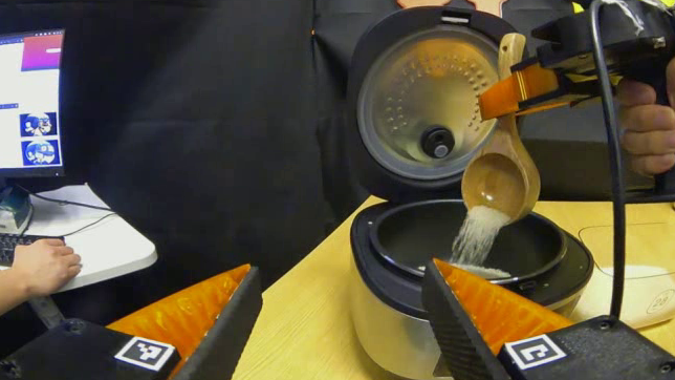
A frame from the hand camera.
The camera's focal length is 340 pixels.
the depth at the spot at (408,36)?
Approximately 29.2cm
So how far away from us is the spot at (311,229) in this picture?
Approximately 108.9cm
Please tell me the depth of the spot at (394,129) as seen from the camera.
Approximately 37.0cm
Give the depth of the spot at (140,9) relative to the camera.
Approximately 56.7cm
Do you think the spot at (587,191) or the spot at (154,243) is closer to the camera?
The spot at (587,191)
How far away does the spot at (256,97) sit from the point where this was shot?
Approximately 85.8cm
Please determine how far apart the spot at (154,243) and the spot at (408,36) are.
Approximately 82.2cm
